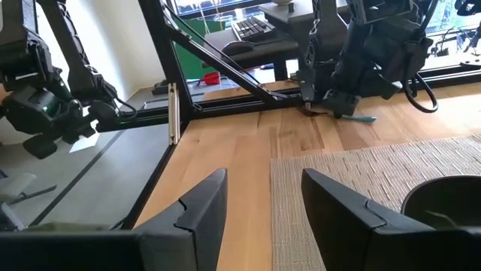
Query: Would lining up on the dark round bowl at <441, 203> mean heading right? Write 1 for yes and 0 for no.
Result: 1
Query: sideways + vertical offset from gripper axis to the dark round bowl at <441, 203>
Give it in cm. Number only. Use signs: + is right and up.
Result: (20, -10)
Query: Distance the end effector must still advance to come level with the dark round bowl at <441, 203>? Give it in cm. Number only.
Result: 12
